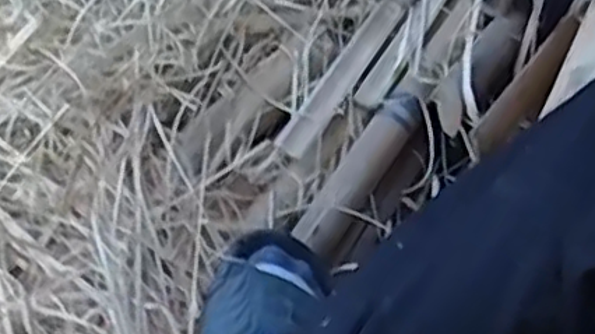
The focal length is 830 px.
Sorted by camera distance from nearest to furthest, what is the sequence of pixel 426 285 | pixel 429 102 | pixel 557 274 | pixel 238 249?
pixel 557 274
pixel 426 285
pixel 238 249
pixel 429 102

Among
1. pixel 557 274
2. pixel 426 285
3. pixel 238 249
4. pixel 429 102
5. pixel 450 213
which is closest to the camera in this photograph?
pixel 557 274

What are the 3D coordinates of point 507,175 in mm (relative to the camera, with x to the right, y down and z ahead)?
(138, 6, 542)

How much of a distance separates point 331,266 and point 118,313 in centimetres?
18.7

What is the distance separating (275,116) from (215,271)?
0.574 feet

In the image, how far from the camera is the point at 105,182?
72.2 cm

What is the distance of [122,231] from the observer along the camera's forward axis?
2.295 feet

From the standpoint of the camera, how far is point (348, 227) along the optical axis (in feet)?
2.449

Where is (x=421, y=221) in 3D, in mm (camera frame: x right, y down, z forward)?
(92, 40, 616)

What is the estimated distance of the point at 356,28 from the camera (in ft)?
2.879

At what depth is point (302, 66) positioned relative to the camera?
83.5 centimetres

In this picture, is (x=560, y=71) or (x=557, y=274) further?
(x=560, y=71)

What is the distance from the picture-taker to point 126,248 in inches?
27.37

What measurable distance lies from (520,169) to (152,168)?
13.65 inches

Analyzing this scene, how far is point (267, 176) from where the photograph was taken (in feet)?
2.539

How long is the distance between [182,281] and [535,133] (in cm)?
31.9

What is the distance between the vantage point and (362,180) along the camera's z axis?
2.511ft

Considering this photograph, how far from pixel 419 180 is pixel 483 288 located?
12.96 inches

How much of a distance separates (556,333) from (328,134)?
1.224ft

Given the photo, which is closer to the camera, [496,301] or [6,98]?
[496,301]

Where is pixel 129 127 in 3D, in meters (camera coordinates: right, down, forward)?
(-0.149, -0.035, 0.753)

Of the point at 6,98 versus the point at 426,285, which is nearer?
the point at 426,285

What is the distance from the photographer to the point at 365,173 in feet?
2.526
